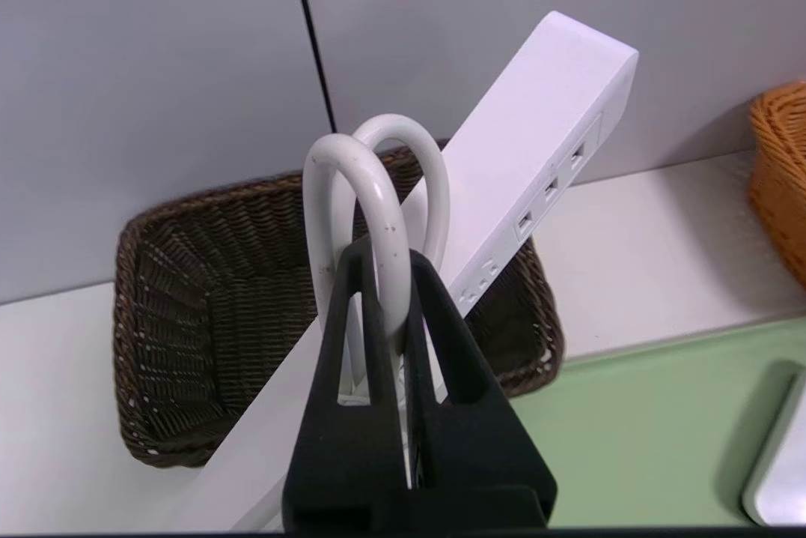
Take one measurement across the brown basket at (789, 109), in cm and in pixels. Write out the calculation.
Real span ≈ 14.8 cm
Opposite edges: (788, 85), (788, 267)
Span in pixels = 267 − 85 = 182 px
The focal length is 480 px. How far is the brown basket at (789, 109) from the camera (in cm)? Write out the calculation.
Distance from the camera = focal length × real span / span in pixels = 480 × 14.8 / 182 = 39.0 cm
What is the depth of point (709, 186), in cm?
45.2
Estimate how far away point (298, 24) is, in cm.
27.6
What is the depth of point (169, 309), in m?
0.397
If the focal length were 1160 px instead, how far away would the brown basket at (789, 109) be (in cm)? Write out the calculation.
Distance from the camera = focal length × real span / span in pixels = 1160 × 14.8 / 182 = 94.3 cm
